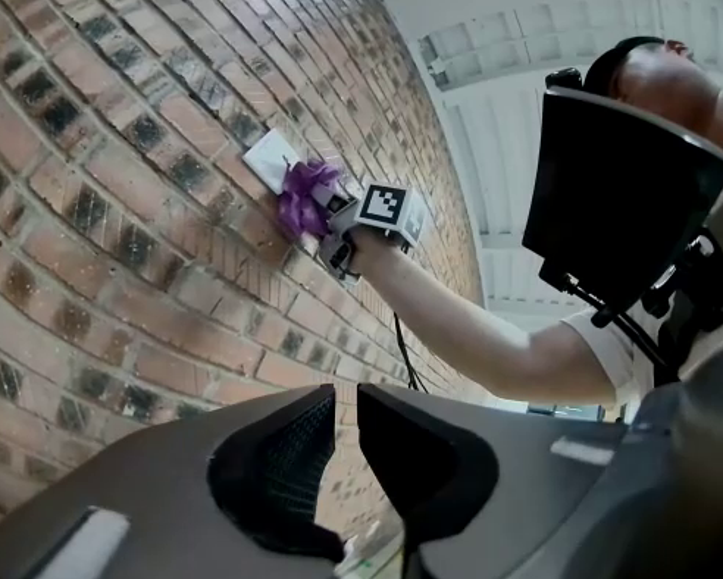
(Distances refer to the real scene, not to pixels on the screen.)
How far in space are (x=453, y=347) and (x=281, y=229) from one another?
324 mm

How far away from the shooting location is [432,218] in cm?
91.7

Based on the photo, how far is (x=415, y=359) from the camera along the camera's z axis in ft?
2.890

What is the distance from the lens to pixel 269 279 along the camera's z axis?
1.148 feet

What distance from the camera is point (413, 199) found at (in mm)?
274

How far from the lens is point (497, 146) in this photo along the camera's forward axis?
4.279ft

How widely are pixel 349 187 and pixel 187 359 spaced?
46.6cm

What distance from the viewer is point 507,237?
1991mm

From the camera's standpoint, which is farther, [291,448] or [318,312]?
[318,312]

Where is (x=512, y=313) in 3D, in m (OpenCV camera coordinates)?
(2.090, 0.370, 2.837)

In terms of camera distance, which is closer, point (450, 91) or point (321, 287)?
point (321, 287)

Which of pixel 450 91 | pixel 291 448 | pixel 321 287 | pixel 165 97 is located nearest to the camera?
pixel 291 448

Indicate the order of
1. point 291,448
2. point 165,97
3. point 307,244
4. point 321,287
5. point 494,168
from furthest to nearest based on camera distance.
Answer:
1. point 494,168
2. point 321,287
3. point 307,244
4. point 165,97
5. point 291,448

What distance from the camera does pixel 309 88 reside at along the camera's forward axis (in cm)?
35.1

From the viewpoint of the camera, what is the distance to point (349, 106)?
0.450 metres

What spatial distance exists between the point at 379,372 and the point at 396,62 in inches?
44.95

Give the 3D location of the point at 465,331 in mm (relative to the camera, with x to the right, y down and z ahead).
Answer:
(134, 56, 279)

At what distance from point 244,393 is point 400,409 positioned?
13.75 inches

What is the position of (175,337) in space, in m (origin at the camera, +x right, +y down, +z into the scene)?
(-0.249, 0.072, 0.241)

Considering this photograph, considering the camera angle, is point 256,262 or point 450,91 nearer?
point 256,262

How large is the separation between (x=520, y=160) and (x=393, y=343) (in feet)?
5.461

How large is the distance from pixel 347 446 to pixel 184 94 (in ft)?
2.830

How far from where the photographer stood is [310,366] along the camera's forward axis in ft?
1.457
